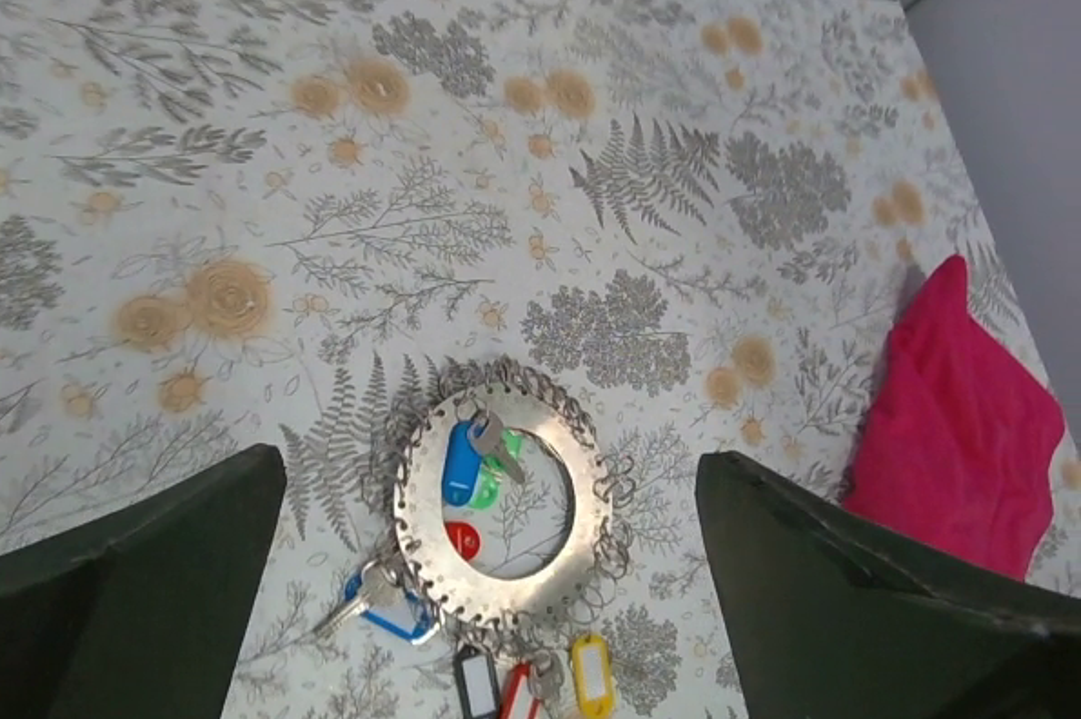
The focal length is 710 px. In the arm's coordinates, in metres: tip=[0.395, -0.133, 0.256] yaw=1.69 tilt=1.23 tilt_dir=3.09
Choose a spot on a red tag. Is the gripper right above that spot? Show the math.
Red tag: at (518, 716)
Spot straight below the gripper: (286, 547)
Gap right in the image ≈ 0.131 m
Gap up in the image ≈ -0.086 m
Image right, in the arm's axes = (cos(yaw), sin(yaw)) = (cos(1.69), sin(1.69)) = (-0.119, 0.993)
Image up, in the arm's axes = (-sin(yaw), cos(yaw)) = (-0.993, -0.119)
Move = gap right × image right + gap up × image up = 0.131 × (-0.119, 0.993) + (-0.086) × (-0.993, -0.119) = (0.070, 0.140) m
Target = tip + move = (0.395, -0.133) + (0.070, 0.140) = (0.465, 0.007) m
Length of the move = √(0.070² + 0.140²) = 0.157 m
Lined up (within 0.02 m)? 0.157 ≥ 0.02, so no
